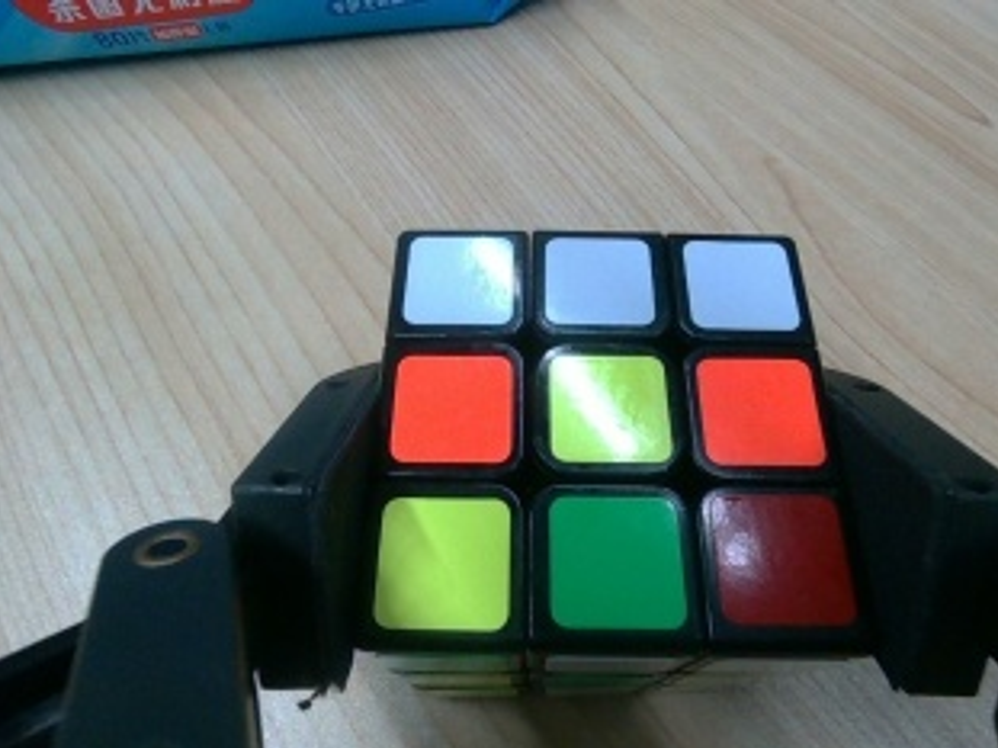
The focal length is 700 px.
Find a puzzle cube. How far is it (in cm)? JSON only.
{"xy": [611, 460], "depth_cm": 7.3}
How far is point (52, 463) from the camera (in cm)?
14.2
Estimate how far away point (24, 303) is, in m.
0.161
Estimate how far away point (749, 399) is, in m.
0.075
